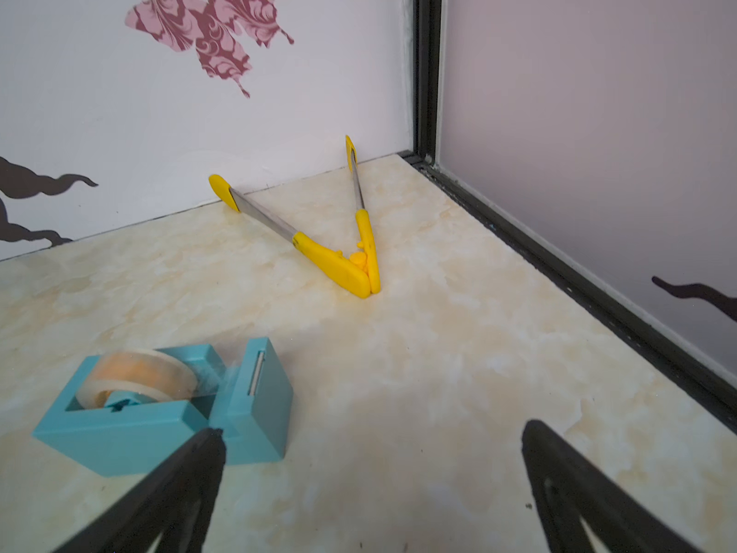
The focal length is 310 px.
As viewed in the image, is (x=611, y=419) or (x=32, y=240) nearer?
(x=611, y=419)

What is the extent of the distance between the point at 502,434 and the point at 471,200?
1.102 feet

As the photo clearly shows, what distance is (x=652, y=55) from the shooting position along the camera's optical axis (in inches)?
8.54

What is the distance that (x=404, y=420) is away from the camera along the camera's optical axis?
0.20 m

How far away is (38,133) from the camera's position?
0.38 m

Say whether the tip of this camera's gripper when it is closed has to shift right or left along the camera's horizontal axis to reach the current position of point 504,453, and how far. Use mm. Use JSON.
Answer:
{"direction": "right", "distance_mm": 78}

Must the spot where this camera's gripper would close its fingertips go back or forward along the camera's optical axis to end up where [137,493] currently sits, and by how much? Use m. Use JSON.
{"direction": "back", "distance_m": 0.026}

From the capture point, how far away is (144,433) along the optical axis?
0.16 m

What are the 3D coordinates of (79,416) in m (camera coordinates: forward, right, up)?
(0.164, -0.149, -0.067)

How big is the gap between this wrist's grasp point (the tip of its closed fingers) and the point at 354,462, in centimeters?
10.9

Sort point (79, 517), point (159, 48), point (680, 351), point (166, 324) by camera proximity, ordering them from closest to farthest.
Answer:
point (79, 517) → point (680, 351) → point (166, 324) → point (159, 48)

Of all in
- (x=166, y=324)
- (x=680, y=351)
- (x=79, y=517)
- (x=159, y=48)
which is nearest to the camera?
(x=79, y=517)

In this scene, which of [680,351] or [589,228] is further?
[589,228]

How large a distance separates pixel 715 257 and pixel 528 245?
0.530 ft

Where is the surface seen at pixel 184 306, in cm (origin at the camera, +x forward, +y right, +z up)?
(30.8, -18.0, -2.7)

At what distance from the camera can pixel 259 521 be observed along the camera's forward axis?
0.17m

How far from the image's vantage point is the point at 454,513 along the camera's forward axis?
16.6 cm

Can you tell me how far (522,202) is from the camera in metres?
0.39

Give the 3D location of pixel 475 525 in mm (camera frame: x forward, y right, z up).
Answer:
(161, 55, -119)

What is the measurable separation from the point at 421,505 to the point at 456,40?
49.7 centimetres

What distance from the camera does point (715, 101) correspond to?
192mm

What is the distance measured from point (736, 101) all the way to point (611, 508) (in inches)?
10.14

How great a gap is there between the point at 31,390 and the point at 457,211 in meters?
0.43

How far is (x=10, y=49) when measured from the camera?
13.36 inches

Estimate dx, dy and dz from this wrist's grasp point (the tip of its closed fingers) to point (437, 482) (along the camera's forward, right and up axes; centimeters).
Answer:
(8.0, 3.7, -6.0)

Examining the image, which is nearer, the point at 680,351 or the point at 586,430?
the point at 586,430

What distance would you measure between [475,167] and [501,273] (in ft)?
0.74
